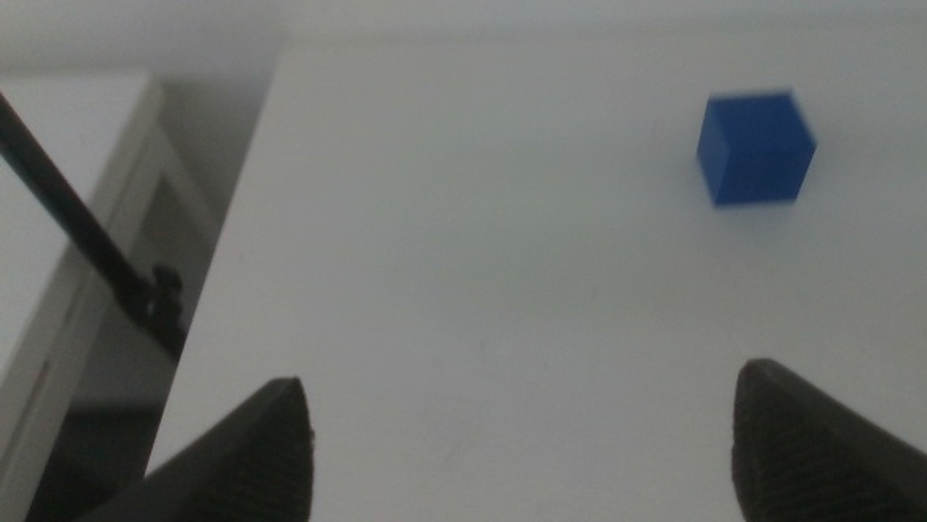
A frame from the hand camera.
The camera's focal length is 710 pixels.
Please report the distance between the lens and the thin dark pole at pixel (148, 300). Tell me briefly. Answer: Roughly 0.489 meters.
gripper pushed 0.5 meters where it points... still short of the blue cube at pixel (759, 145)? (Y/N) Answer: N
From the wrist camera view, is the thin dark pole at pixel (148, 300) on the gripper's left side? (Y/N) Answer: Y
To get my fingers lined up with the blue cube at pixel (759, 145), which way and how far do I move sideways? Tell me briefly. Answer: Maybe 0.142 meters to the right.
